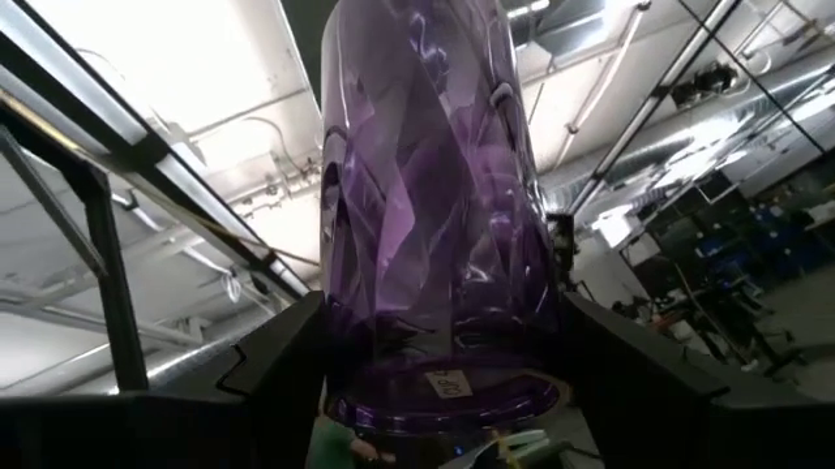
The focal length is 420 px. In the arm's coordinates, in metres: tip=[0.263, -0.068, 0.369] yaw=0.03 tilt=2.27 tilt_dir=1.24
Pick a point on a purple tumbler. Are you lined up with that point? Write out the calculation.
Purple tumbler: at (439, 274)
Where the gripper would land if lowered straight down: (497, 405)
Offset right in the image ~ -0.004 m
Offset up in the image ~ -0.023 m, after correcting for the viewing angle (in raw pixels, the point is above the landing spot)
Image right, in the arm's axes = (cos(yaw), sin(yaw)) = (cos(0.03), sin(0.03)) = (1.000, 0.030)
Image up, in the arm's axes = (-sin(yaw), cos(yaw)) = (-0.030, 1.000)
Move = offset right * image right + offset up * image up = -0.004 * (1.000, 0.030) + (-0.023) * (-0.030, 1.000) = (-0.003, -0.023) m
Goal = tip + move = (0.263, -0.068) + (-0.003, -0.023) = (0.260, -0.091) m
Length of the move = sqrt((-0.003)**2 + (-0.023)**2) = 0.023 m
Lined up (within 0.02 m)? 0.023 >= 0.02, so no
